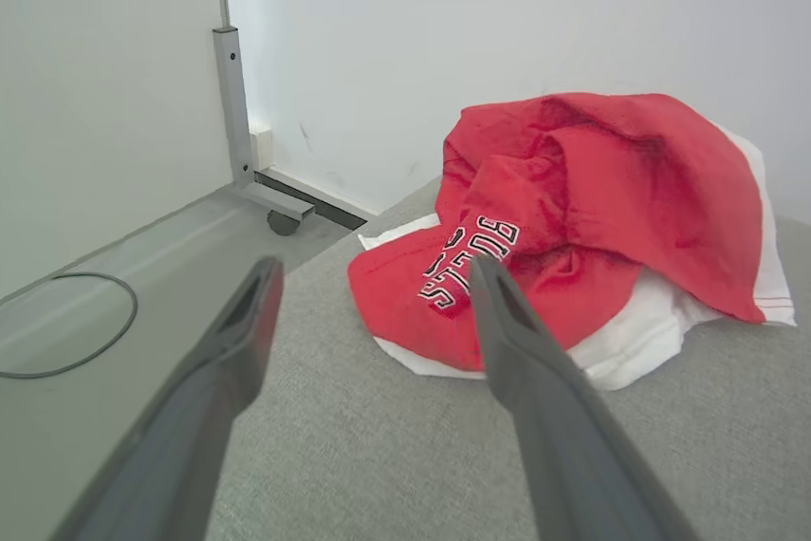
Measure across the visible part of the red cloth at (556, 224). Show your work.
Actual size ≈ 23.8 cm
Edges: (356, 258), (758, 190)
Apparent size = sqrt((758 - 356)^2 + (258 - 190)^2) = 408 px
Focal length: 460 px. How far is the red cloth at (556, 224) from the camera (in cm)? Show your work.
Distance from the camera = focal length * actual size / apparent size = 460 * 23.8 / 408 = 26.8 cm
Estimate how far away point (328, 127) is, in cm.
89.1
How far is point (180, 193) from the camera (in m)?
0.85
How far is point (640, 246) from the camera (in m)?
0.24
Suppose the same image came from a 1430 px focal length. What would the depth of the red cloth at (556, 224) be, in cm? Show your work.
Distance from the camera = focal length * actual size / apparent size = 1430 * 23.8 / 408 = 83.4 cm
